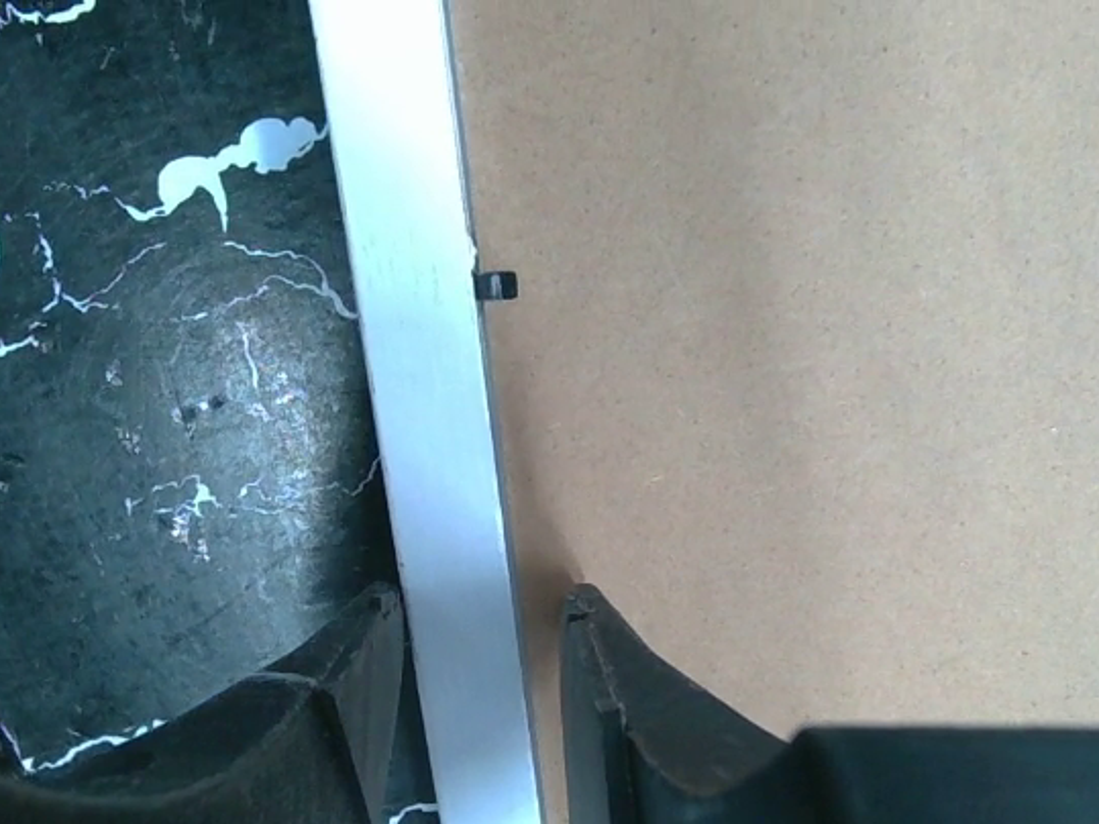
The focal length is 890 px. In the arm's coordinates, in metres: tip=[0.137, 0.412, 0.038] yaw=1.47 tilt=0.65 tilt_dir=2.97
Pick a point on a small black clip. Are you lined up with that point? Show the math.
Small black clip: pixel (492, 284)
Where the gripper would land if it went straight down: (474, 598)
Offset right in the picture ≈ 0.004 m
Offset up in the picture ≈ 0.053 m
Picture right, in the arm's axes = (cos(yaw), sin(yaw)) = (cos(1.47), sin(1.47)) = (0.101, 0.995)
Picture up, in the arm's axes = (-sin(yaw), cos(yaw)) = (-0.995, 0.101)
Move = offset right * picture right + offset up * picture up = 0.004 * (0.101, 0.995) + 0.053 * (-0.995, 0.101) = (-0.052, 0.009) m
New position = tip + move = (0.137, 0.412) + (-0.052, 0.009) = (0.085, 0.421) m
Length of the move = sqrt((-0.052)^2 + 0.009^2) = 0.053 m
Lined up (within 0.02 m)? 0.053 >= 0.02, so no
